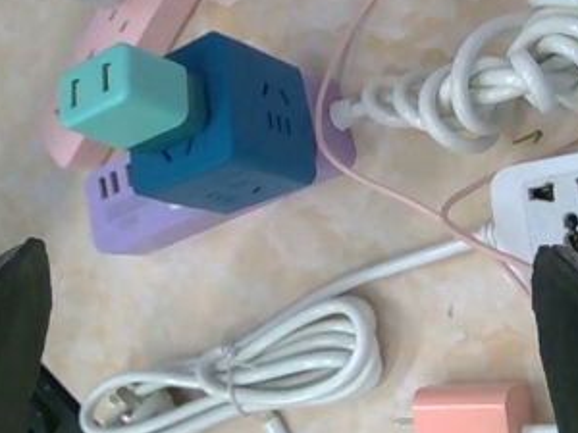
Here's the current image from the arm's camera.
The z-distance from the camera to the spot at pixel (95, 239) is 470 millimetres.
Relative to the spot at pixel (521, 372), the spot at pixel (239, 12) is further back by 100 millimetres.
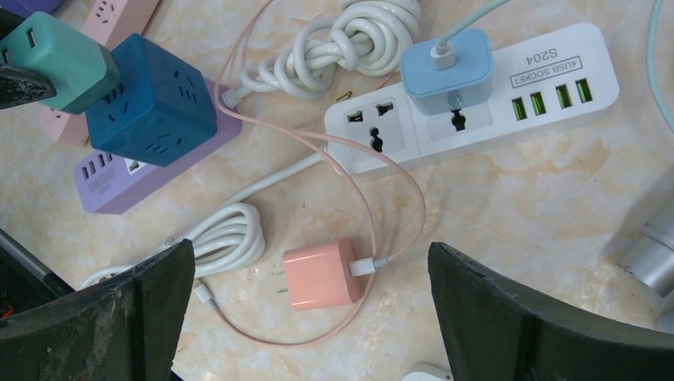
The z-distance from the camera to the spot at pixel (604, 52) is 207 millimetres.
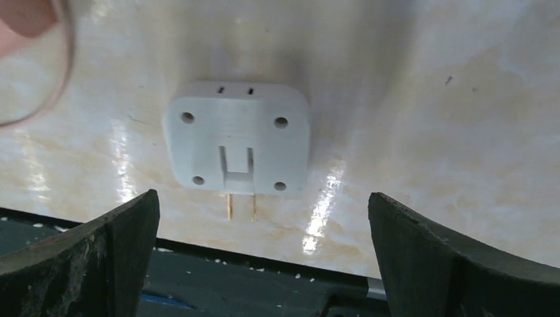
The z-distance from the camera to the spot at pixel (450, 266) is 83 millimetres.
